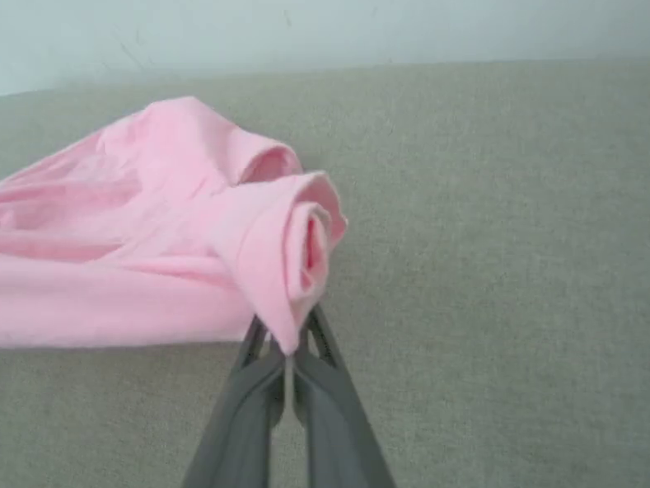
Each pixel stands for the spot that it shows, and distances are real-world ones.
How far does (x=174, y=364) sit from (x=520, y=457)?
0.192 metres

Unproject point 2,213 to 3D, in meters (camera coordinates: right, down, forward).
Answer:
(-0.248, -0.024, 0.290)

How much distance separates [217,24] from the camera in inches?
20.50

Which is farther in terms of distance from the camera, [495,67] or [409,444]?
[495,67]

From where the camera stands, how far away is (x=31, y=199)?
0.306 m

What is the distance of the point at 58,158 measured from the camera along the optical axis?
1.145 ft

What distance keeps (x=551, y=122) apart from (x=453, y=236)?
13.3 centimetres

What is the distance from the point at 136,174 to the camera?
0.322 meters

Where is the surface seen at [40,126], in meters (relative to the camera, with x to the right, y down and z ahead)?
(-0.335, -0.139, 0.450)

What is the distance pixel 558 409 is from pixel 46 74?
2.743 ft

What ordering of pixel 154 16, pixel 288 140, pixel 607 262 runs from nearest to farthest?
pixel 607 262, pixel 288 140, pixel 154 16

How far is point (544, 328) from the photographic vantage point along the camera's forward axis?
223 mm

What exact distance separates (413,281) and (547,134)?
15.8 cm

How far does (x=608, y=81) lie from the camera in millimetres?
339

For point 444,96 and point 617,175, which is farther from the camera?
point 444,96

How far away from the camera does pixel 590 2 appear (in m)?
0.419

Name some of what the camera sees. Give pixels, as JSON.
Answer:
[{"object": "garment", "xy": [94, 255]}]

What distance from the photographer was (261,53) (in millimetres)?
544
